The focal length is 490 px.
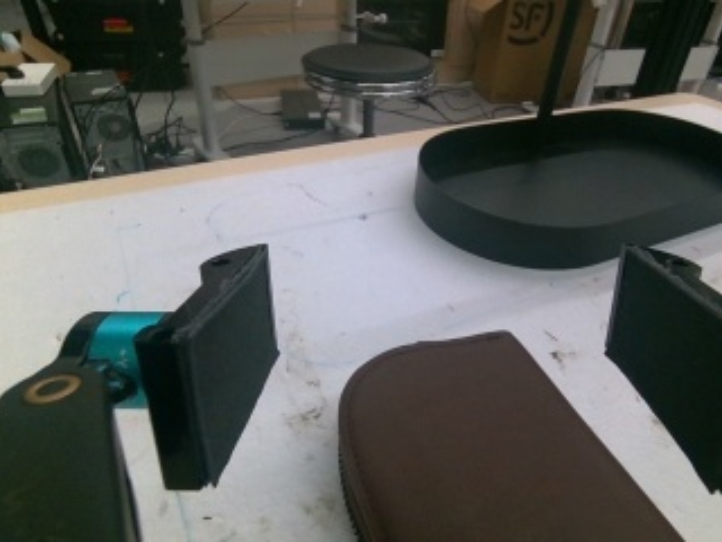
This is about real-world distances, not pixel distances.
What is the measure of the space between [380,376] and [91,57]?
2.736 meters

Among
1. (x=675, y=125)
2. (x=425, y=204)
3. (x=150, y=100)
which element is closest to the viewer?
(x=425, y=204)

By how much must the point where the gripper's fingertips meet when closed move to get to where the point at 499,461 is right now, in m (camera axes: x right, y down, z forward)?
(0.025, 0.053, 0.040)

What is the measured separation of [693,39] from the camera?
3.959 ft

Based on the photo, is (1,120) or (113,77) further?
(113,77)

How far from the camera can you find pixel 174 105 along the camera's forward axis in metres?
2.207

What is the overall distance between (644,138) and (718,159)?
0.222 ft

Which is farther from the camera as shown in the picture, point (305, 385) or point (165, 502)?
point (305, 385)

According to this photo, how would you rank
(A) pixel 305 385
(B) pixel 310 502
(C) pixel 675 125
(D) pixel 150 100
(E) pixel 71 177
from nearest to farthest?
1. (B) pixel 310 502
2. (A) pixel 305 385
3. (C) pixel 675 125
4. (E) pixel 71 177
5. (D) pixel 150 100

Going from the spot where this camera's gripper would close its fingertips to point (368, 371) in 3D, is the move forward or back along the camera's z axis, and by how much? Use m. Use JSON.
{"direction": "forward", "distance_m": 0.071}

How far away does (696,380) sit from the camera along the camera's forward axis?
0.253ft

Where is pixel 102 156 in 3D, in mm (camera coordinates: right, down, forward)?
(-746, -331, 1480)

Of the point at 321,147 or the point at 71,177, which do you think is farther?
the point at 71,177

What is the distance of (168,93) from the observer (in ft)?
7.943

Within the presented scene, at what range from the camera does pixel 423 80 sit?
3.622 ft

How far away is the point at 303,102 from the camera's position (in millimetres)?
2277

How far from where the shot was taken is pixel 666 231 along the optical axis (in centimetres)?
30.4

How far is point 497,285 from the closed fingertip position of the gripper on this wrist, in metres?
0.170

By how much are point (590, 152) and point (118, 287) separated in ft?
1.285

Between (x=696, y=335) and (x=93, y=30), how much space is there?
282.0 cm

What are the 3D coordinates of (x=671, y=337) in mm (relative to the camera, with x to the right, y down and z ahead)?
(56, 12, 84)

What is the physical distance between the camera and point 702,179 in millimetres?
392

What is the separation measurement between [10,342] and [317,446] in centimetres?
15.2

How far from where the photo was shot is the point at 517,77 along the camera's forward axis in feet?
8.422

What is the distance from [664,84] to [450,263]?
1.340 metres

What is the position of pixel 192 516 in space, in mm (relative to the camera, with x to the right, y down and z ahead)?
(-56, 83, 170)

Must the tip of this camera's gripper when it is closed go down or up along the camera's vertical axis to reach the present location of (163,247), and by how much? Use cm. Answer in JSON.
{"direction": "up", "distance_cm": 2.1}
